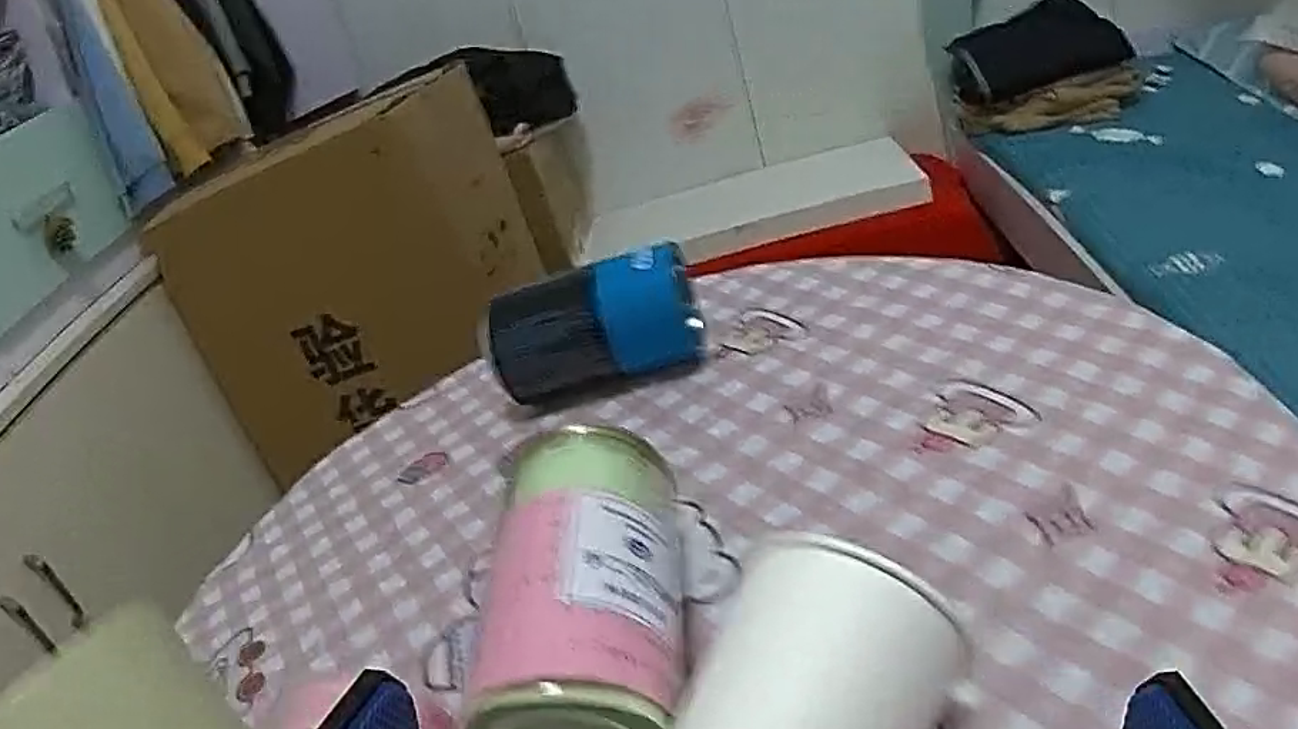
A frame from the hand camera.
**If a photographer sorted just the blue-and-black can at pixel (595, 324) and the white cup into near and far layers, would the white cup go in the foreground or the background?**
the foreground

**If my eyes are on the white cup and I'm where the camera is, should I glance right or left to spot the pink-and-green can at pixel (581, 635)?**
left

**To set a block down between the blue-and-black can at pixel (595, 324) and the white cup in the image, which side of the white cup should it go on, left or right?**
left

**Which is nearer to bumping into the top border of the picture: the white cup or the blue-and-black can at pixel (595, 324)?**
the blue-and-black can

